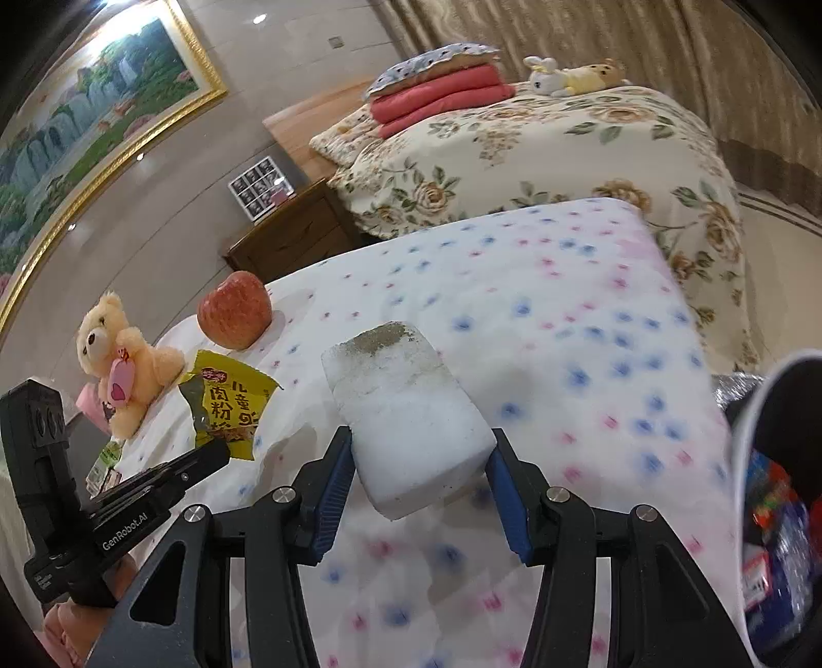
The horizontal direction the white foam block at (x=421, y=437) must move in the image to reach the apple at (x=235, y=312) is left.
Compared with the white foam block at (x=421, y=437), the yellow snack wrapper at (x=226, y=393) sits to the left in the photo.
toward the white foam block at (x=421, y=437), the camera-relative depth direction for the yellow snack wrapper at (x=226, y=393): closer
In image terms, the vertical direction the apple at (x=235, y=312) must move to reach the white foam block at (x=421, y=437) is down.
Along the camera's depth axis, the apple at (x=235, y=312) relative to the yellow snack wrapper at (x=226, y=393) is farther.
